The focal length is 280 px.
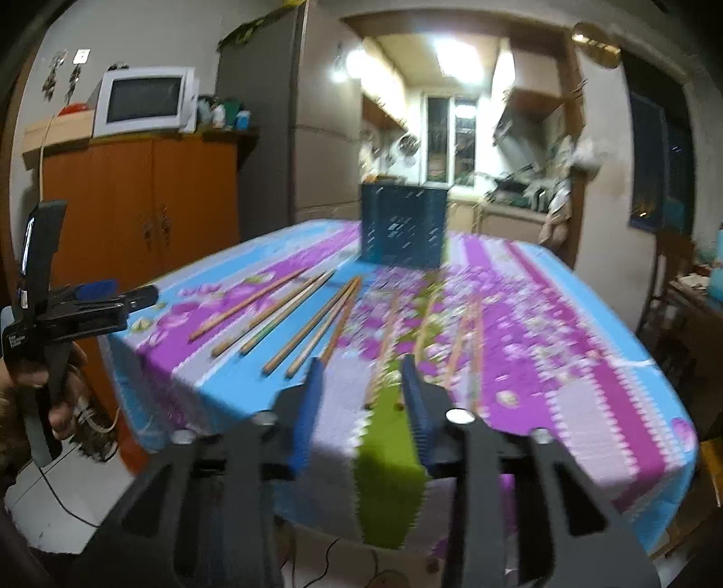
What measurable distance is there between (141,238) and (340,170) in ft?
3.104

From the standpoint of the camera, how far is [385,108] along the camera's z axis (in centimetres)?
223.7

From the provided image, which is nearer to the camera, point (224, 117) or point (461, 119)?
point (224, 117)

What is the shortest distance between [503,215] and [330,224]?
1.255 m

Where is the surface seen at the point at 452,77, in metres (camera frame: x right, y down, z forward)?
(1.071, -2.644, 2.399)

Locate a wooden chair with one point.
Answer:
(667,252)

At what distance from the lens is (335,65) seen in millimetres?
965

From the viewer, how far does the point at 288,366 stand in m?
0.218

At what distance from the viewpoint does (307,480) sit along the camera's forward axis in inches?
6.48

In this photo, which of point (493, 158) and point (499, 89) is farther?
point (493, 158)

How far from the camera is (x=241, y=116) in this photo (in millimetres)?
871

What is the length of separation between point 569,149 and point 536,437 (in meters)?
1.787

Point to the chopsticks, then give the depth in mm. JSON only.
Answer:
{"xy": [289, 311], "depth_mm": 302}

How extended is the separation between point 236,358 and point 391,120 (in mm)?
3261

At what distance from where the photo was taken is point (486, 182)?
3074 mm

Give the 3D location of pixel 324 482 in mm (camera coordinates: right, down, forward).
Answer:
(-26, 124, 157)

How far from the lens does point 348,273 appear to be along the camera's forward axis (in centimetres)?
42.7

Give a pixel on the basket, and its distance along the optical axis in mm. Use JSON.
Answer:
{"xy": [401, 230], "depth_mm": 428}

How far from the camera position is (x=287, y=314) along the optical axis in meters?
0.297
